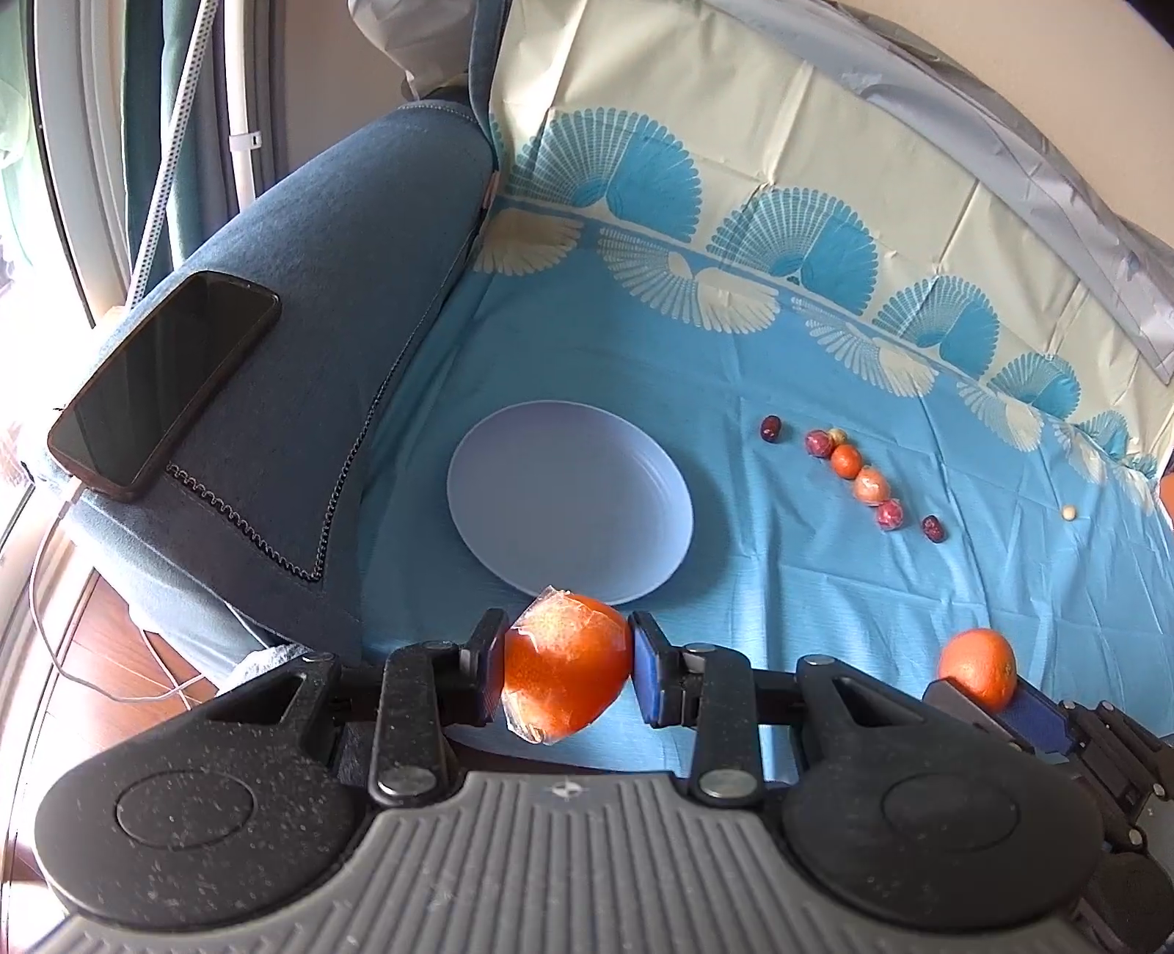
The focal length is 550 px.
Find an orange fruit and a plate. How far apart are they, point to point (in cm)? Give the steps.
Orange fruit: pixel (980, 660), depth ≈ 15.3 cm
Plate: pixel (564, 494), depth ≈ 44.2 cm
Gap across the image ≈ 16.8 cm
Depth gap = 44.2 − 15.3 = 28.9 cm
Distance = √(gap across the image² + depth gap²) = √(16.8² + 28.9²) = 33.4 cm
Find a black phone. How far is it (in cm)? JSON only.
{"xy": [132, 412], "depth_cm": 21.2}
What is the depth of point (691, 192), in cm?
64.5
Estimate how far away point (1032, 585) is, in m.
0.508
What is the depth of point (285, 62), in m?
0.651
